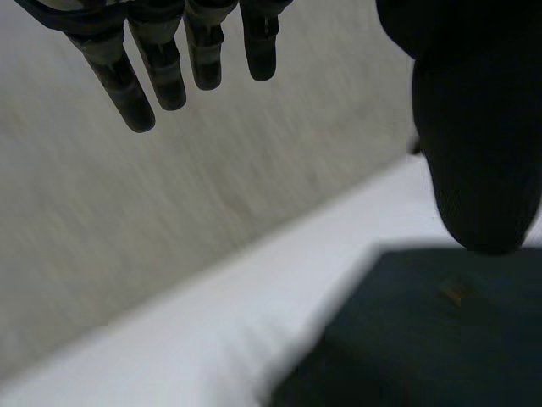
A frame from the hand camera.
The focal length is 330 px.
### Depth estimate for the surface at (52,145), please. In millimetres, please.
567 millimetres.

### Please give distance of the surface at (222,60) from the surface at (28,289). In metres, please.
0.545 metres.

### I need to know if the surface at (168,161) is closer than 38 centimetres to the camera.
Nope.

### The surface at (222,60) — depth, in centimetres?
65.7 centimetres.

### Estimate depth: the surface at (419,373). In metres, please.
0.270 metres.

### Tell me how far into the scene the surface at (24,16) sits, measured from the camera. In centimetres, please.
54.5 centimetres.

